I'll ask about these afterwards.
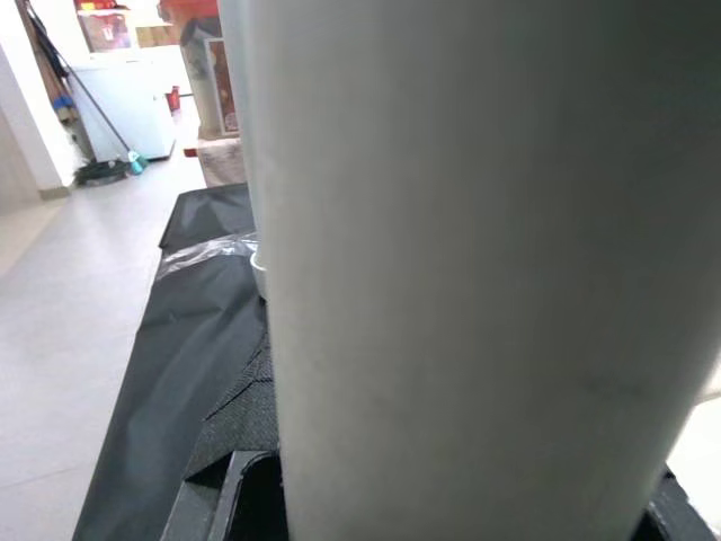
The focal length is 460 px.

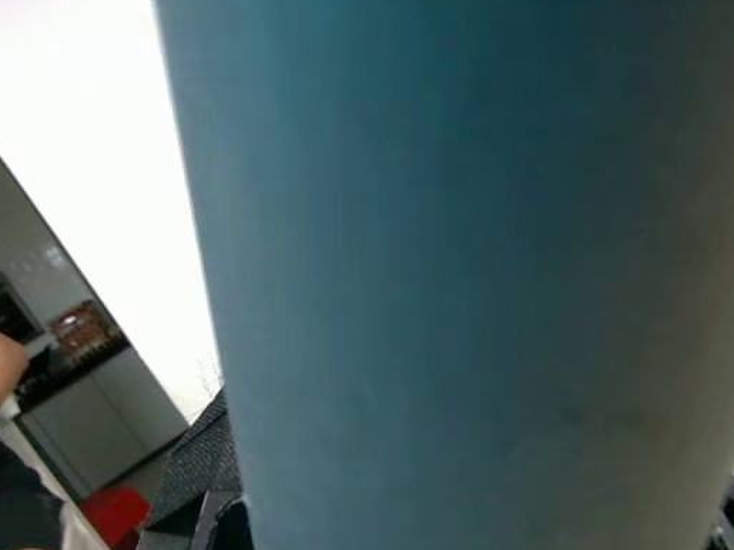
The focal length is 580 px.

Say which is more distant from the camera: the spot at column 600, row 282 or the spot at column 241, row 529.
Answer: The spot at column 241, row 529
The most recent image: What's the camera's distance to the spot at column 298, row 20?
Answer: 0.041 m
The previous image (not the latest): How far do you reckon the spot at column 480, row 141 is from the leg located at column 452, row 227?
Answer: 0.008 m
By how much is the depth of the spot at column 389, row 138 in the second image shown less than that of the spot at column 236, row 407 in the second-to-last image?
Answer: 0.032 m
